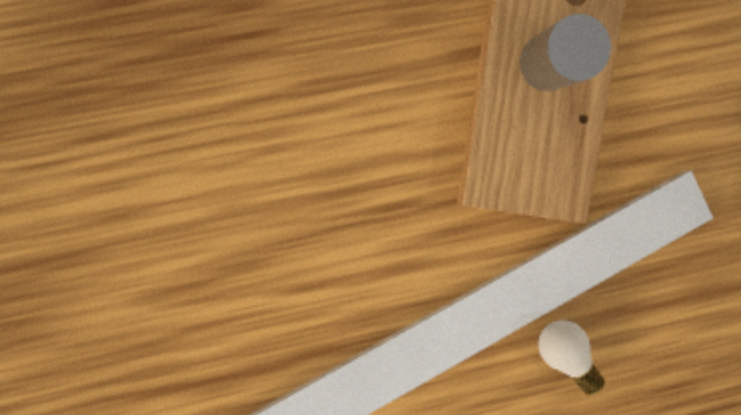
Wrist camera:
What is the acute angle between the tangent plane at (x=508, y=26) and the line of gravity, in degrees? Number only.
90
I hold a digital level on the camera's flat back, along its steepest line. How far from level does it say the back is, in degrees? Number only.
5
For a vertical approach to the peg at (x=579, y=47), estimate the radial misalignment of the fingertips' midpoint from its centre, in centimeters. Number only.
14.1
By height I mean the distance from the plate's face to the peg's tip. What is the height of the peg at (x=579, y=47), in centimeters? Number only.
3.6
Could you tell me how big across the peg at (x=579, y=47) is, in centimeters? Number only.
2.5
